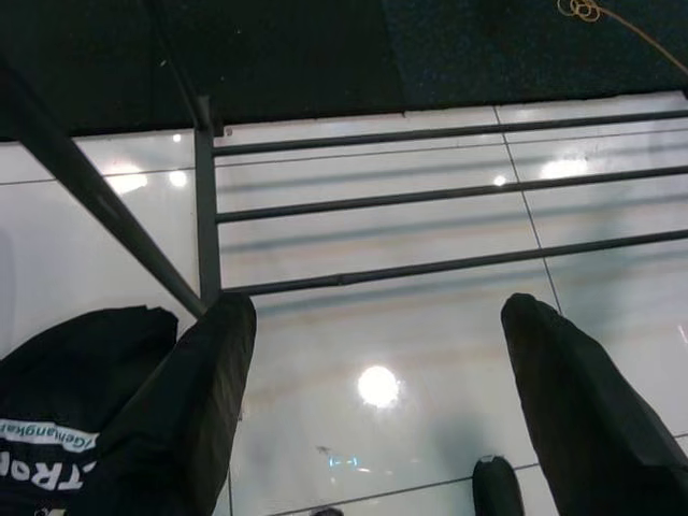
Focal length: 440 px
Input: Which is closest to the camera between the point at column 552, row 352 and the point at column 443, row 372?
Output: point at column 552, row 352
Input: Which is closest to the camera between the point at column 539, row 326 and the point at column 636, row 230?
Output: point at column 539, row 326
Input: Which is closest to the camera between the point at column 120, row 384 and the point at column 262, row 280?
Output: point at column 120, row 384
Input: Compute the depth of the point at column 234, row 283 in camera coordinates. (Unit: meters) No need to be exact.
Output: 0.68
